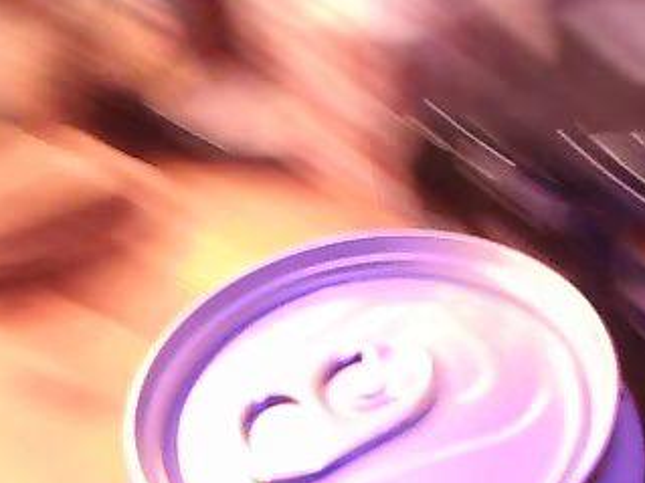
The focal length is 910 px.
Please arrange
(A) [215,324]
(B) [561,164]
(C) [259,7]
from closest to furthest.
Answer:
(A) [215,324] → (B) [561,164] → (C) [259,7]

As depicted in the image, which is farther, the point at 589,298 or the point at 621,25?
the point at 621,25

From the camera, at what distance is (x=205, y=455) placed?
0.095m

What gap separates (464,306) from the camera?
10.7cm

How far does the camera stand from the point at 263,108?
2.493ft

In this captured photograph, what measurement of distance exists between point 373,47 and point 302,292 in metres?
0.474

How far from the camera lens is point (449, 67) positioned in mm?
587

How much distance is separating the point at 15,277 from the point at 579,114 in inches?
14.72

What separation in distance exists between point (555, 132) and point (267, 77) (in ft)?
1.294

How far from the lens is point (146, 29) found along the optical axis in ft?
2.650

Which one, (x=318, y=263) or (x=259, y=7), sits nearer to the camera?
(x=318, y=263)

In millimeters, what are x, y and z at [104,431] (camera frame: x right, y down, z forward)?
(-111, 97, 470)

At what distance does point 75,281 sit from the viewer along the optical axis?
2.005 ft

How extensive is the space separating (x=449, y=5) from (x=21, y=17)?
413mm

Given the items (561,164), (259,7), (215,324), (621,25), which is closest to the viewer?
(215,324)

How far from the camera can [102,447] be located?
458 millimetres

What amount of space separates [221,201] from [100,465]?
0.940ft

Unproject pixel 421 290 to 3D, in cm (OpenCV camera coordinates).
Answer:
(1.2, 0.6, 11.1)

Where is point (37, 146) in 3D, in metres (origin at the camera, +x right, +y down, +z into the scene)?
(-0.214, -0.070, 0.715)

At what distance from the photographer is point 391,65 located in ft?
1.856

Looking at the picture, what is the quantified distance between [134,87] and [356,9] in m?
0.266

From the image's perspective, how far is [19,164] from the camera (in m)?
0.685

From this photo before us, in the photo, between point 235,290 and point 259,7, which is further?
point 259,7
